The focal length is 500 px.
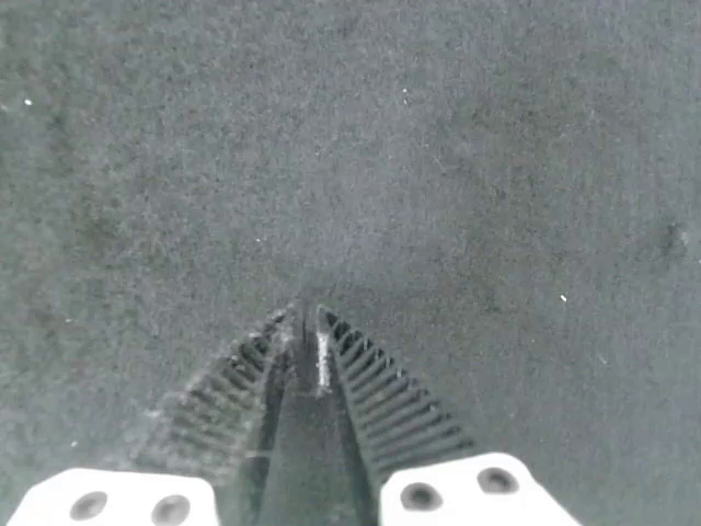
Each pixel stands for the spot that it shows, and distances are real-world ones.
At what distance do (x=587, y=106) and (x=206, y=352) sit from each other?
13.6 centimetres

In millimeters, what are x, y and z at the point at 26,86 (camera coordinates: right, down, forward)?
(-79, -42, 124)

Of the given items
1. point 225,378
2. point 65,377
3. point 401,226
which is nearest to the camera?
point 225,378

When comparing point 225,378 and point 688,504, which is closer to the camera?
point 225,378

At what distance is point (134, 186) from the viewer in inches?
5.18

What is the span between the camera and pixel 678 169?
0.536 ft

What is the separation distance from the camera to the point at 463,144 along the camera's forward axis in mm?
149

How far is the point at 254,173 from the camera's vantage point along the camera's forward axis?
139 millimetres

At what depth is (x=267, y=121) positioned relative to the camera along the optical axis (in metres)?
0.138

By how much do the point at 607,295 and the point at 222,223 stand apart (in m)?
0.120

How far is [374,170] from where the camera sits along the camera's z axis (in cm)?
14.4

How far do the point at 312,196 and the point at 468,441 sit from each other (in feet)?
0.254

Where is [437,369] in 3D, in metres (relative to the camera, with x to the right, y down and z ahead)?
(0.027, 0.033, 0.145)

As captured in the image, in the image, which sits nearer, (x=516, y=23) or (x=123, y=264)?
(x=123, y=264)

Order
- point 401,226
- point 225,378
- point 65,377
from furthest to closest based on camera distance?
point 401,226 > point 65,377 > point 225,378

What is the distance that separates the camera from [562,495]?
15.2cm

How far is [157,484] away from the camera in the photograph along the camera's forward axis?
0.079m

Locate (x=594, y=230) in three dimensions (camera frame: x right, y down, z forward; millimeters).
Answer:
(78, -8, 157)

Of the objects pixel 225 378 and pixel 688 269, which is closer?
pixel 225 378

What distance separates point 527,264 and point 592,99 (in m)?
0.057

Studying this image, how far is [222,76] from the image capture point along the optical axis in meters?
0.135

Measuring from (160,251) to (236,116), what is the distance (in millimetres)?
42

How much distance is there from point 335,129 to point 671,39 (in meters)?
0.118
